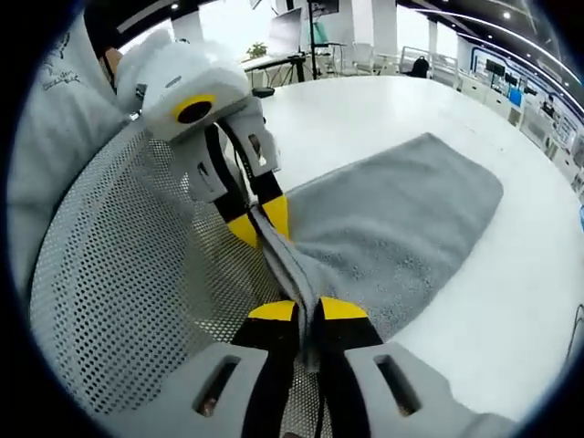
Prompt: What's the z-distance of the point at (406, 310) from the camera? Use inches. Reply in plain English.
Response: The distance between the lens and the point at (406, 310) is 5 in.

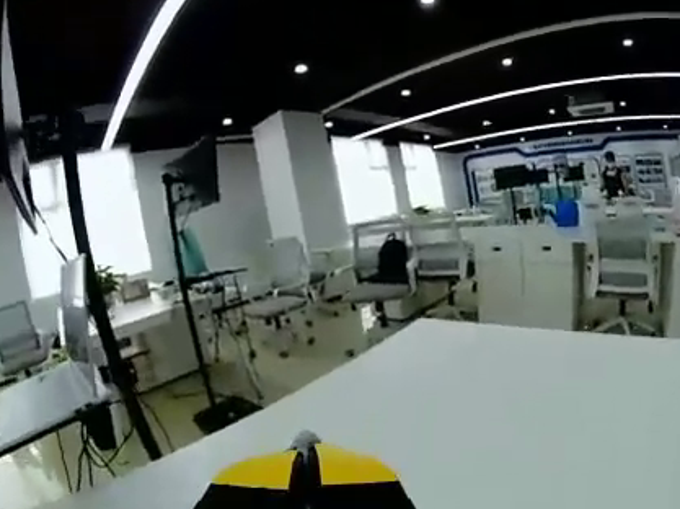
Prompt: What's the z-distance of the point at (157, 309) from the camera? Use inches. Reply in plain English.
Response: The distance between the lens and the point at (157, 309) is 76 in.

